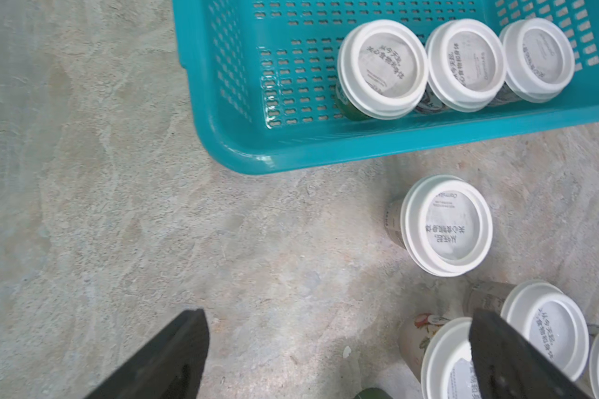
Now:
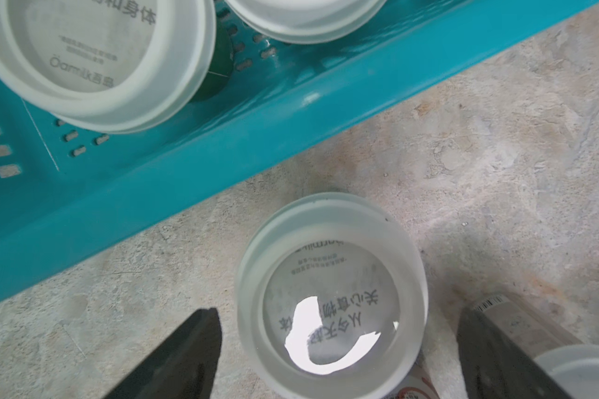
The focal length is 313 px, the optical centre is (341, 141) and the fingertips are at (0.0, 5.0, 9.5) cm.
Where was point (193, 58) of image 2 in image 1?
[418, 99]
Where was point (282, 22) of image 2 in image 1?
[454, 98]
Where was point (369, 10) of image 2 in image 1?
[481, 106]
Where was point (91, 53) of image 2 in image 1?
[377, 80]
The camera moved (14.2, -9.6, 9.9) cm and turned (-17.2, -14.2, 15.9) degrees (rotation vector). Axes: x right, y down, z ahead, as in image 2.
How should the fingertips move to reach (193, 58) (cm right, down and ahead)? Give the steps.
Match in image 1: (418, 99)
Lens distortion: small
With the camera's turn undone = (418, 99) rotated by (17.2, 14.2, -15.9) degrees = (488, -50)
Shift in x = 488 - 193 = 295 px
Pixels from centre = 488 - 341 = 147 px
Depth = (focal length * move right - pixels from centre * move ahead) / shift = (313 * 14.2 - 147 * 9.9) / 295 = (4444.6 - 1455.3) / 295 = 2989.3 / 295 = 10.1 cm
Right of the camera: about -4.8 cm
Down from the camera: about -2.5 cm
Offset = (right, down, depth) - fingertips = (-4.8, -2.5, 10.1) - (0.0, 5.0, 9.5) = (-4.8, -7.5, 0.6) cm
Between the fingers? no
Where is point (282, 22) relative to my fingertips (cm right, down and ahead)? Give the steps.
Match in image 1: (454, 98)
Lens distortion: small
With the camera's turn undone = (454, 98) rotated by (17.2, 14.2, -15.9) degrees = (536, -70)
Shift in x = 536 - 282 = 254 px
Pixels from centre = 536 - 341 = 195 px
Depth = (focal length * move right - pixels from centre * move ahead) / shift = (313 * 14.2 - 195 * 9.9) / 254 = (4444.6 - 1930.5) / 254 = 2514.1 / 254 = 9.9 cm
Right of the camera: about -1.9 cm
Down from the camera: about -3.5 cm
Offset = (right, down, depth) - fingertips = (-1.9, -3.5, 9.9) - (0.0, 5.0, 9.5) = (-1.9, -8.5, 0.4) cm
Between the fingers? no
